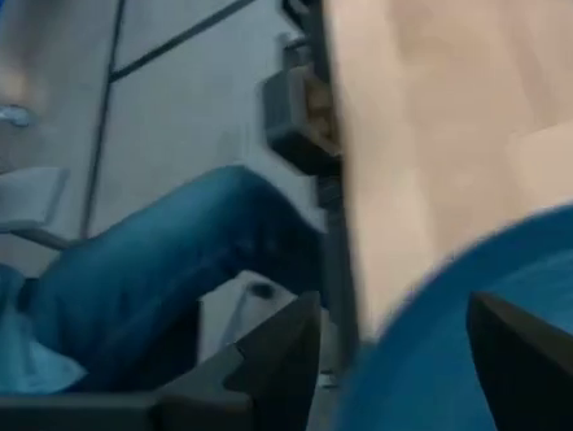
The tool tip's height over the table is 97 mm.
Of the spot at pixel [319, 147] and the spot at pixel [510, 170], the spot at pixel [319, 147] is higher.
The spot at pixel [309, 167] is 23 mm above the table.
